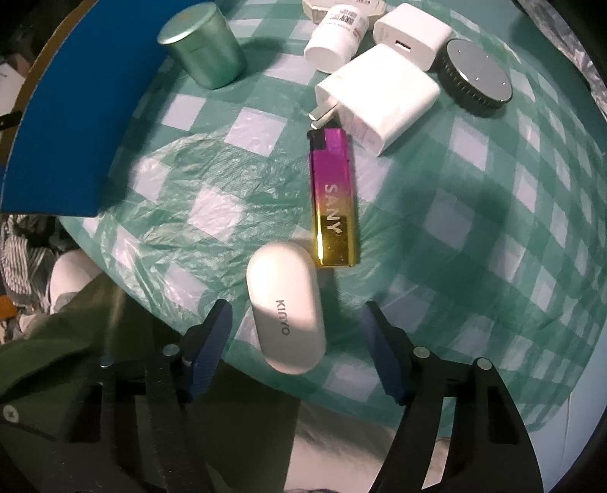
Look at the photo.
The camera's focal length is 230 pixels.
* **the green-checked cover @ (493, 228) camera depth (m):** 0.111
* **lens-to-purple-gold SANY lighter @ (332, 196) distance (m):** 0.122
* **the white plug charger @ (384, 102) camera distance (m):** 0.104
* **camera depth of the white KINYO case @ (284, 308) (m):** 0.107
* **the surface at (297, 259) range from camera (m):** 0.107
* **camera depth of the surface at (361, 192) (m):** 0.125
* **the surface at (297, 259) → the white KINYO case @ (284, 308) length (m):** 0.024
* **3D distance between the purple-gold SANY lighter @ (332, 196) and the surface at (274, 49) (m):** 0.124
